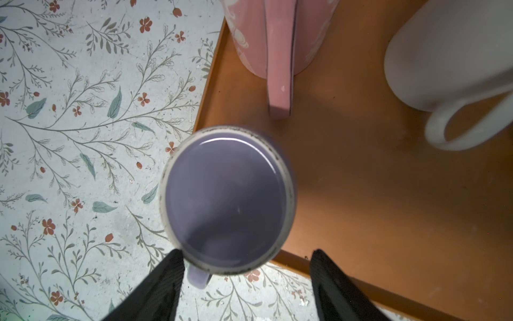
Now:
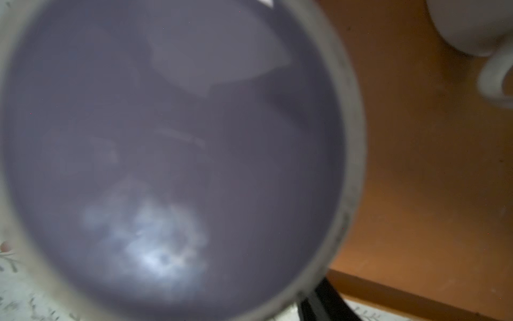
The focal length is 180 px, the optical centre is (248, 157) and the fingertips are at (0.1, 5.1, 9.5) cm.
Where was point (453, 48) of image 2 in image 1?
[410, 106]
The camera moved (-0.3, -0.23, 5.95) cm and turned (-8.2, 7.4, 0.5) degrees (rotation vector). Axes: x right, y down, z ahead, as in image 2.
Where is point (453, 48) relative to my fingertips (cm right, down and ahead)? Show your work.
Match in image 1: (410, 106)
Lens distortion: small
Corrected for the turn = (410, 106) rotated by (8.2, -7.4, -0.5) degrees = (378, 82)
Disparity in x = 378 - 453 = -75 px
Pixels from centre = 378 - 248 = 130 px
Depth = (focal length × move right - pixels from centre × move ahead) / disparity = (180 × (-0.3) - 130 × 5.95) / (-75) = (-54 - 773.5) / (-75) = -827.5 / (-75) = 11.0 cm
Right of the camera ≈ 12.6 cm
Down from the camera ≈ -6.2 cm
From the fingertips = (right, down, depth) - fingertips = (12.6, -6.2, 11.0) - (0.1, 5.1, 9.5) = (12.5, -11.3, 1.5) cm
Between the fingers? no
